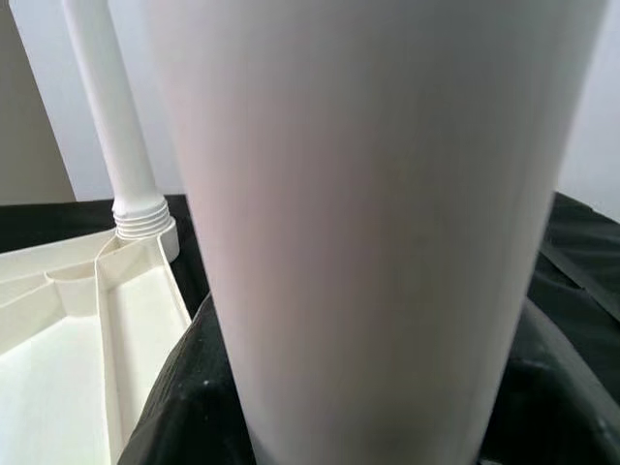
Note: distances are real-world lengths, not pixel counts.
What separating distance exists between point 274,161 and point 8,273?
0.417 m

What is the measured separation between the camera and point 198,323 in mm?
69

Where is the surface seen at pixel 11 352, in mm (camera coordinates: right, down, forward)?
(-225, 94, 294)

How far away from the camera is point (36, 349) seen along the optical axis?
0.298m

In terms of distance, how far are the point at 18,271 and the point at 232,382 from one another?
402 mm

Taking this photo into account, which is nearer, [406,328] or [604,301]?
[406,328]

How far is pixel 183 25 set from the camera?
1.79 inches

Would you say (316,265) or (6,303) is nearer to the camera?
(316,265)

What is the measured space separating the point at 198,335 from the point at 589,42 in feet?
0.224

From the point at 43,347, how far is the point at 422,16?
359mm

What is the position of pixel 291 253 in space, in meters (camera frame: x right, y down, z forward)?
(-0.003, 0.003, 0.053)

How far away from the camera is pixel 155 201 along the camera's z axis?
426mm

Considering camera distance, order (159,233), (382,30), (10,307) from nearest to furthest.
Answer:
(382,30) < (10,307) < (159,233)

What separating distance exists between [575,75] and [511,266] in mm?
26

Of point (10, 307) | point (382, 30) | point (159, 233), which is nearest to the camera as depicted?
point (382, 30)

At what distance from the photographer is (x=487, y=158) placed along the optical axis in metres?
0.047

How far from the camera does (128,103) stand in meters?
0.389

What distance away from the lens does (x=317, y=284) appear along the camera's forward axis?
5.4 cm

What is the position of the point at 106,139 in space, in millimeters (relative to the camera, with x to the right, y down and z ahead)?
(-203, -87, 389)

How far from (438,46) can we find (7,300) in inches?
15.35

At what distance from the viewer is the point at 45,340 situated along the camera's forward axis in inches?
12.17

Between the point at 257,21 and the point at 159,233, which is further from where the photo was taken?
the point at 159,233

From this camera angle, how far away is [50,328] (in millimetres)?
323
